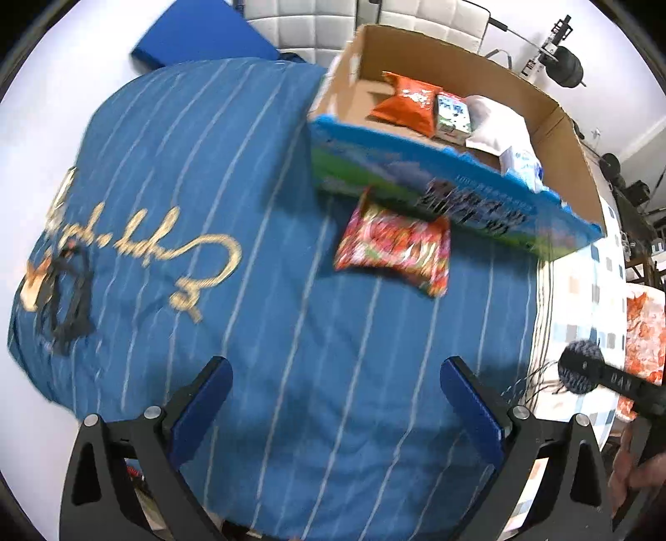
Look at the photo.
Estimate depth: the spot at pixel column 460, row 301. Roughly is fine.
24 cm

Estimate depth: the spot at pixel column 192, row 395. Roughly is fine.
7 cm

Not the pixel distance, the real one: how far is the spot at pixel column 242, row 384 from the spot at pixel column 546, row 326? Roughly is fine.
36 cm

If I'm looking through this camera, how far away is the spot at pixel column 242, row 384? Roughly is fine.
22 cm

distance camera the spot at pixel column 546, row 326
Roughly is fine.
24 cm

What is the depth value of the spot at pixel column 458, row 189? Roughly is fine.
19 cm

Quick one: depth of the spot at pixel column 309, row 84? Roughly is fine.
30 cm

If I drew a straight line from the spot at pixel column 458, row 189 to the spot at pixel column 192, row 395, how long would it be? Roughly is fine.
23 cm

